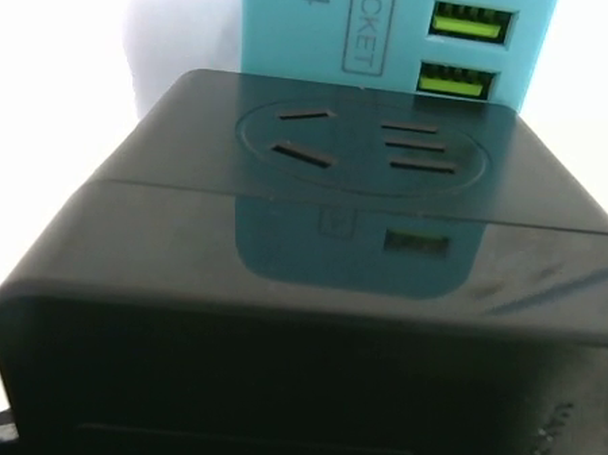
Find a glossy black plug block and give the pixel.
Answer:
(349,238)

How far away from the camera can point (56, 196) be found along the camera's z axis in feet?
0.436

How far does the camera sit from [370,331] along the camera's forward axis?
4.7 cm

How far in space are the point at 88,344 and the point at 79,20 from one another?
0.088m

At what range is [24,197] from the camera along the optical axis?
13.2cm

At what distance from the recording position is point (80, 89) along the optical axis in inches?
4.74

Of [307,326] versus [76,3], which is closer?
[307,326]

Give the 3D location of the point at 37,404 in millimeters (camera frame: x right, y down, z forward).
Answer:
(-26, 17, 51)

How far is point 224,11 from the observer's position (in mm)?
114

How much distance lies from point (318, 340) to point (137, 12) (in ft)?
0.305

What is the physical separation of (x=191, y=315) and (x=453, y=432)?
0.092 feet

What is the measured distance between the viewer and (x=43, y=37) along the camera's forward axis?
114 millimetres

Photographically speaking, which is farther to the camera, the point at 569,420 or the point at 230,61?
the point at 230,61

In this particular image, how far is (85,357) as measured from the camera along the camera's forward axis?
48mm

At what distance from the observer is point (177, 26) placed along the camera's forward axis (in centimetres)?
11.5

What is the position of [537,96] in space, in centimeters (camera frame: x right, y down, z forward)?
(5.8, -3.2, 13.0)

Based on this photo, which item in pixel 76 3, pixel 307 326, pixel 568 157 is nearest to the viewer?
pixel 307 326

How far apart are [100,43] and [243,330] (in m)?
0.092
